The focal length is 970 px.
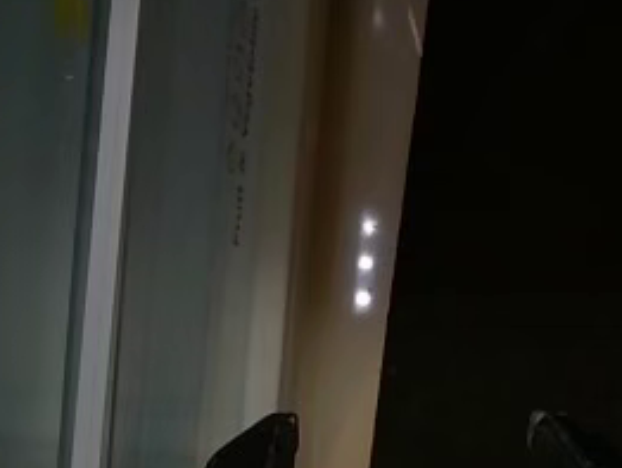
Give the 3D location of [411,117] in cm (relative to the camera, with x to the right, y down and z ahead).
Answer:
(7.1, -8.0, 68.4)

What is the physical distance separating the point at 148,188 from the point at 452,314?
0.960ft

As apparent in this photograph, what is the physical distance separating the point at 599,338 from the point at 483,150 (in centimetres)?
15.2

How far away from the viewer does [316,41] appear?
67.3cm

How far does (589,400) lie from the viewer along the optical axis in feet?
2.09

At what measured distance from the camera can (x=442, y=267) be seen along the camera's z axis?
667mm

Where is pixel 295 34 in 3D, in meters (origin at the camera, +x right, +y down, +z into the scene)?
(-0.009, -0.126, 0.636)

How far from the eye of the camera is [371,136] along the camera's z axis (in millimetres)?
687

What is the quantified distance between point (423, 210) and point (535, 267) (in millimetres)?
87

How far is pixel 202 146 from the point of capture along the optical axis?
1.696ft

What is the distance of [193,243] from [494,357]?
0.24 metres

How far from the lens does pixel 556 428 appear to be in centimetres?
10.4

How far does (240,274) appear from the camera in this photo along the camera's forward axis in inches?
23.61

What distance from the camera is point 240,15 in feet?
1.87

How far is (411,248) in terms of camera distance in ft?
2.21

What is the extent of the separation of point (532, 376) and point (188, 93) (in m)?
0.31

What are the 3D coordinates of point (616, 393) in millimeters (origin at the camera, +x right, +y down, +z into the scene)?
(206, 107, 635)
